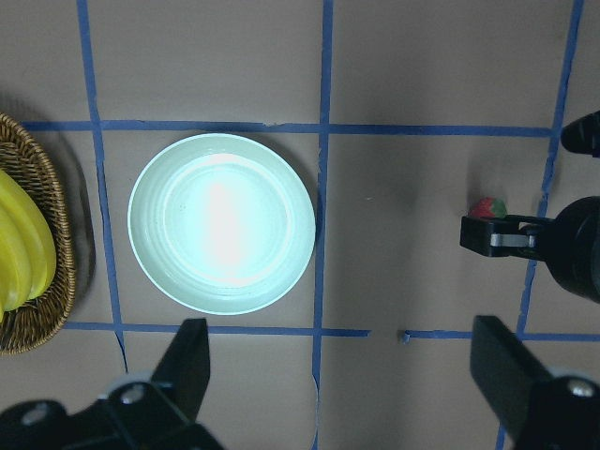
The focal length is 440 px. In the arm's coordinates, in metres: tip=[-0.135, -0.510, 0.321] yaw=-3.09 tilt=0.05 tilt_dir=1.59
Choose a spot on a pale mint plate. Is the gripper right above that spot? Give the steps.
Pale mint plate: pixel (221, 215)
Spot straight below the gripper: (325, 184)
Offset right in the picture: about -0.113 m
Offset up in the picture: about -0.030 m
Picture right, in the arm's axes = (cos(yaw), sin(yaw)) = (cos(-3.09), sin(-3.09)) = (-0.999, -0.052)
Picture up, in the arm's axes = (-sin(yaw), cos(yaw)) = (0.052, -0.999)
Move = offset right * picture right + offset up * picture up = -0.113 * (-0.999, -0.052) + (-0.030) * (0.052, -0.999) = (0.111, 0.036) m
New position = tip + move = (-0.135, -0.510) + (0.111, 0.036) = (-0.024, -0.474) m
Length of the move = sqrt(0.111^2 + 0.036^2) = 0.117 m
Lined up (within 0.02 m)? 0.117 >= 0.02, so no
